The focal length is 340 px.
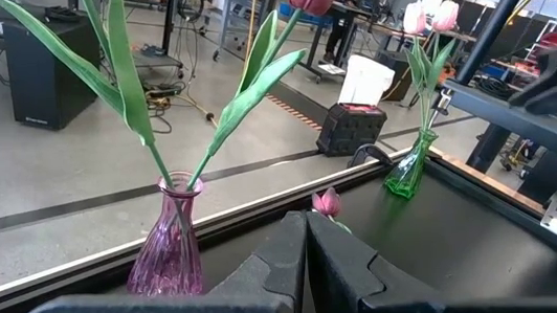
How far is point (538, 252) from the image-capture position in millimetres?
601

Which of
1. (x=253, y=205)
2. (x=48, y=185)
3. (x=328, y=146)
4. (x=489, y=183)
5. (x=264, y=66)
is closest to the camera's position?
(x=264, y=66)

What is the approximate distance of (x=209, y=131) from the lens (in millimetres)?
2517

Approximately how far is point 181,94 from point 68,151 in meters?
1.259

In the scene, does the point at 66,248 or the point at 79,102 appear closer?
the point at 66,248

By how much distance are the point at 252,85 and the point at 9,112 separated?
2.416 m

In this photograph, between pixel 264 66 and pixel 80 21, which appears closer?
pixel 264 66

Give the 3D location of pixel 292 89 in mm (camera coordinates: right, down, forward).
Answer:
(158, -759, 3880)

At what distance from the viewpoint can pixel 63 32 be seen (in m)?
1.804

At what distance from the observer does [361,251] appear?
7.4 centimetres

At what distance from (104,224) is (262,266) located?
5.338 ft

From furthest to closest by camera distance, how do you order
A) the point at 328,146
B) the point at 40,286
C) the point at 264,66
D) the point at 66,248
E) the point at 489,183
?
1. the point at 328,146
2. the point at 66,248
3. the point at 489,183
4. the point at 40,286
5. the point at 264,66

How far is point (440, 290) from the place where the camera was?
1.470ft

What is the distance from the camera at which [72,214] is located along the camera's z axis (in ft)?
4.853

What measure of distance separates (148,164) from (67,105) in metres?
0.633

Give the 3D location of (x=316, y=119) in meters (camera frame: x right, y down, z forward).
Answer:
(0.361, -0.347, 3.245)

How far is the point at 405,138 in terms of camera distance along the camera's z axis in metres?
3.442

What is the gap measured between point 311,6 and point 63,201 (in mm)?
1686

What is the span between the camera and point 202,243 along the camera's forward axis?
409 millimetres

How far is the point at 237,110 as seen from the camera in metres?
0.233

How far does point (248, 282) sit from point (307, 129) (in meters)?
2.963

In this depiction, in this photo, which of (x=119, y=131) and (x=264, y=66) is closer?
(x=264, y=66)

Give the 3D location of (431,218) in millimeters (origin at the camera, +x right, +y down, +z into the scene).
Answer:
(277, 112, 610)
